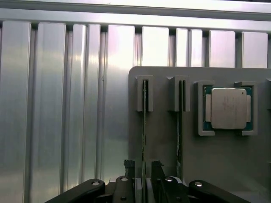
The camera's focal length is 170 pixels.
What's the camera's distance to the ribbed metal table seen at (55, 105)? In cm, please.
18.8cm.
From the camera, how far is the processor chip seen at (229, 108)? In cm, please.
17.3cm.
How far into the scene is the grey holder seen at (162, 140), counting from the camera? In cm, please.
18.3cm.
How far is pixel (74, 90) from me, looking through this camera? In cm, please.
18.9cm.
